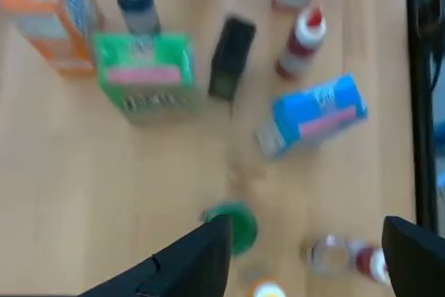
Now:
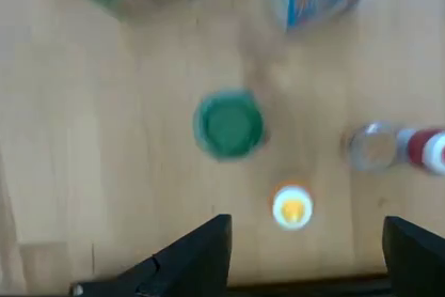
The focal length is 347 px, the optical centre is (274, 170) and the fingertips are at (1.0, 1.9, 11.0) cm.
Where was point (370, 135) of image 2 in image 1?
[329, 244]
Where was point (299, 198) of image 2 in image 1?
[276, 293]
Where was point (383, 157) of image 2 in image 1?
[338, 263]
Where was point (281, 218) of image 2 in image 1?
out of view
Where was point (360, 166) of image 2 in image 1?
[317, 270]
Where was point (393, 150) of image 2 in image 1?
[346, 258]
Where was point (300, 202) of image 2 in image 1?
out of view
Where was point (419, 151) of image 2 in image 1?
[367, 260]
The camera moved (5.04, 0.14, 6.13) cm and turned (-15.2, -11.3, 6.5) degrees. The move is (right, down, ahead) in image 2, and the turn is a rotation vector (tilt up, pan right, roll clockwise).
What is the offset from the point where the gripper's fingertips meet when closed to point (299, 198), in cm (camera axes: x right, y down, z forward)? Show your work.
In image 1: (276, 293)
Lens distortion: small
Corrected for the turn = (276, 293) rotated by (15.2, 11.3, -6.5) degrees = (352, 193)
Disparity in x = 352 - 299 = 53 px
Pixels from centre = 352 - 274 = 78 px
Depth = (focal length × move right - pixels from centre × move ahead) / disparity = (347 × 5.04 - 78 × 6.13) / 53 = (1748.88 - 478.14) / 53 = 1270.74 / 53 = 24.0 cm
Right of the camera = (x - centre x) × depth / focal length = (299 - 274) × 24.0 / 347 = 1.7 cm
Down from the camera = (y - centre y) × depth / focal length = (198 - 170) × 24.0 / 347 = 1.9 cm
Offset = (right, down, depth) - fingertips = (1.7, 1.9, 24.0) - (1.0, 1.9, 11.0) = (0.7, 0.0, 13.0) cm
Between the fingers? no
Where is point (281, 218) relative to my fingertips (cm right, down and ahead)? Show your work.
In image 1: out of view, so can't triangulate
Depth ≈ 23.4 cm
Right of the camera = (x - centre x) × depth / focal length = (281 - 274) × 23.4 / 347 = 0.5 cm
Down from the camera = (y - centre y) × depth / focal length = (218 - 170) × 23.4 / 347 = 3.2 cm
Offset = (right, down, depth) - fingertips = (0.5, 3.2, 23.4) - (1.0, 1.9, 11.0) = (-0.5, 1.3, 12.4) cm
Between the fingers? no
